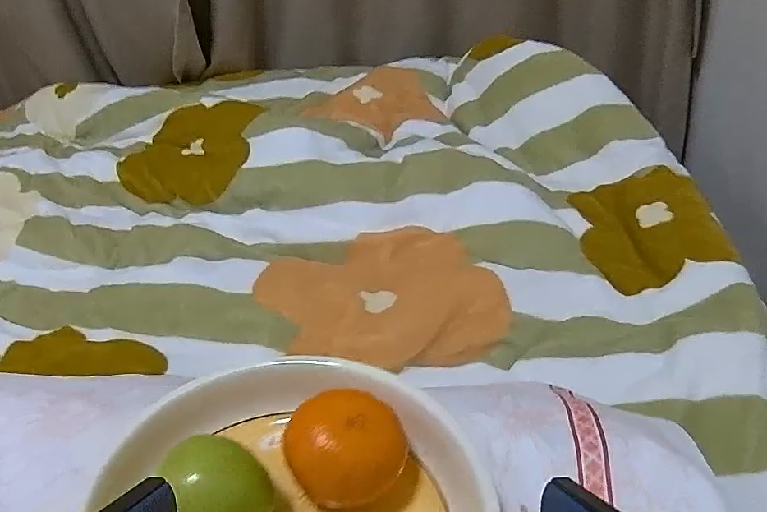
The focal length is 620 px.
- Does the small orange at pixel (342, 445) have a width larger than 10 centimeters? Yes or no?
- No.
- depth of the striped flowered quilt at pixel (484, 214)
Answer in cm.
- 71.5 centimeters.
